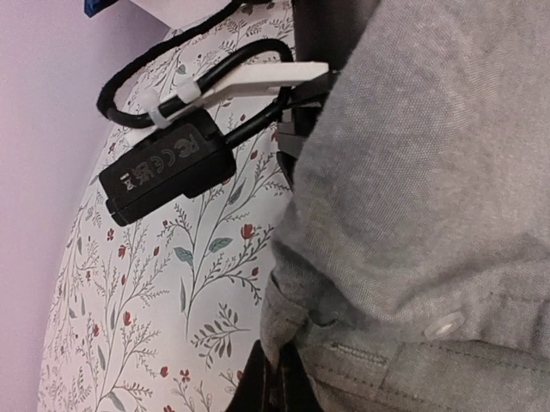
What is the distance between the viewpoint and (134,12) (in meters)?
0.397

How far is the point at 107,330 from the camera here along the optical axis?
26.6cm

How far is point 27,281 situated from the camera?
35.2 centimetres

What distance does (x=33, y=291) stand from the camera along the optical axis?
1.182 feet

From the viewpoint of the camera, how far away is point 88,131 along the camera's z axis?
15.70 inches

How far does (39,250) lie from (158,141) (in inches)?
17.54

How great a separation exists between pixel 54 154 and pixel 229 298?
0.374m

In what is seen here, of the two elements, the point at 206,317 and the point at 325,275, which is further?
the point at 206,317

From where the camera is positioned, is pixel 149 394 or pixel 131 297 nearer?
pixel 149 394

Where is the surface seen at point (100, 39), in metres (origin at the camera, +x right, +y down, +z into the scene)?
(-0.279, -0.266, 0.369)

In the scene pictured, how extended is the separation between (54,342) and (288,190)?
442 mm

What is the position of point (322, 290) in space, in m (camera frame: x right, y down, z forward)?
(0.015, 0.027, 0.086)

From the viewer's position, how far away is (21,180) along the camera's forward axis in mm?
328

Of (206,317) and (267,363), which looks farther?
(206,317)

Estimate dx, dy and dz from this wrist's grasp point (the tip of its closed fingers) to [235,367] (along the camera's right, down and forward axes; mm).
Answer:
(-26, 63, 87)

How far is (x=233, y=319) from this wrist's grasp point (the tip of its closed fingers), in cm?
10.8

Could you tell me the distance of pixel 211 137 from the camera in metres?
0.094

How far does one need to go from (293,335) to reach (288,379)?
0.020 meters

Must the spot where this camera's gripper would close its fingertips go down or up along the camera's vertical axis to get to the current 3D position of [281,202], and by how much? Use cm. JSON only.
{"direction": "up", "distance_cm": 5.2}

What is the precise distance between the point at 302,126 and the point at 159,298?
8.08 inches

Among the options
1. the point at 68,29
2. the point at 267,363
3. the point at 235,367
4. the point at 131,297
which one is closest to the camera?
the point at 267,363

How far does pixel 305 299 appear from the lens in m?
0.087

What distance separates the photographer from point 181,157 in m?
0.093

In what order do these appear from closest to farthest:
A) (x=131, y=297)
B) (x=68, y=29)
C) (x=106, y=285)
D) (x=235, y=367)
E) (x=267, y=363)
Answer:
(x=267, y=363) < (x=235, y=367) < (x=131, y=297) < (x=106, y=285) < (x=68, y=29)

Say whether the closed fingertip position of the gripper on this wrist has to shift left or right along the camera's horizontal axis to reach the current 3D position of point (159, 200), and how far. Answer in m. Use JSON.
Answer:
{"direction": "left", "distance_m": 0.040}

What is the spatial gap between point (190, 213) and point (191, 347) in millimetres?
113

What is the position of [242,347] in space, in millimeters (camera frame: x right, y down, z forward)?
(-20, 99, 183)
